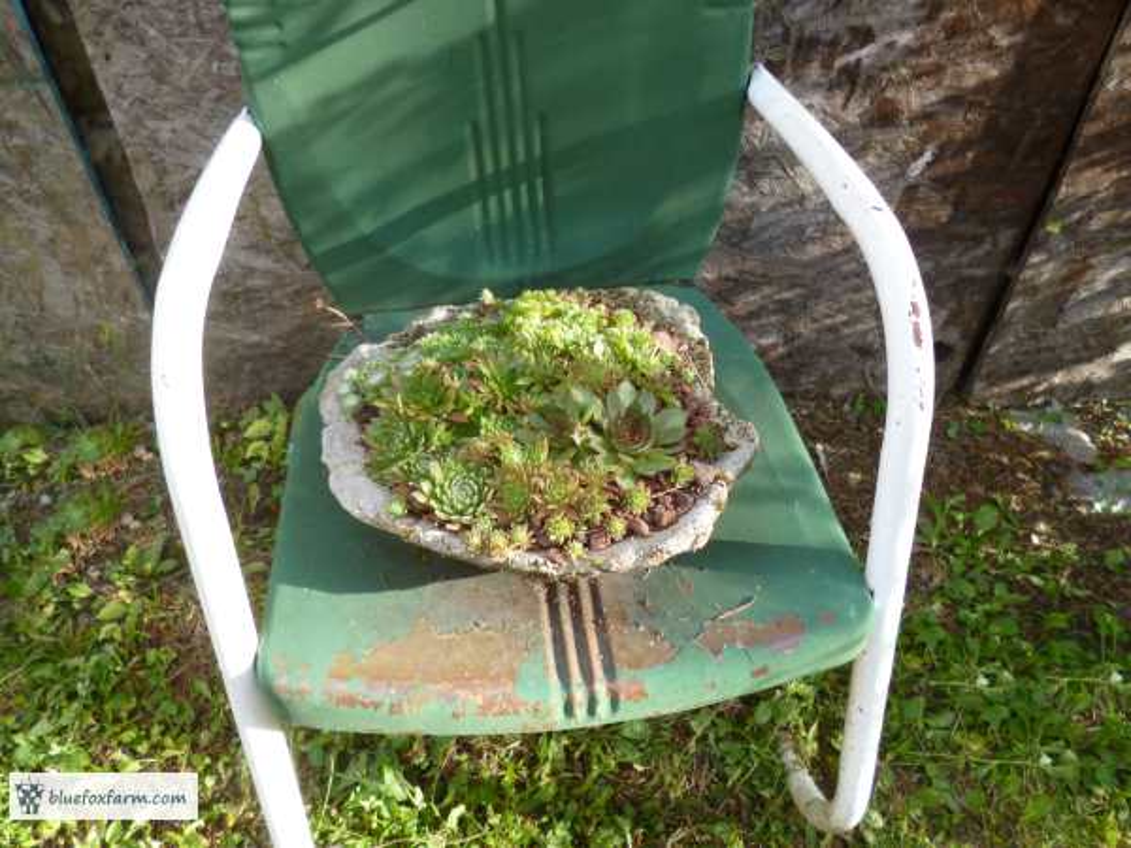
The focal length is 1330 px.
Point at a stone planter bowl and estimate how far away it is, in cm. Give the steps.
Position in the image: (538, 564)
Edges: (323, 458), (753, 458)
Apparent span = 753 − 323 = 430 px
Real span ≈ 35.0 cm
Depth = focal length × real span / apparent span = 1330 × 35.0 / 430 = 108.3 cm
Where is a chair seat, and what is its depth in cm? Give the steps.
Position in the image: (547, 632)
Edges: (264, 643), (858, 564)
Apparent span = √((858 − 264)² + (643 − 564)²) = 599 px
Real span ≈ 47.1 cm
Depth = focal length × real span / apparent span = 1330 × 47.1 / 599 = 104.6 cm
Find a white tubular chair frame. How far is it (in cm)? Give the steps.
Position in the image: (221, 543)
Edges: (164, 470), (922, 447)
Apparent span = √((922 − 164)² + (470 − 447)²) = 758 px
Real span ≈ 58.9 cm
Depth = focal length × real span / apparent span = 1330 × 58.9 / 758 = 103.3 cm
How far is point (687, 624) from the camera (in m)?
1.042
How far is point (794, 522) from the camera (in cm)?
111.0
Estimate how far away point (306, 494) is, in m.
1.136
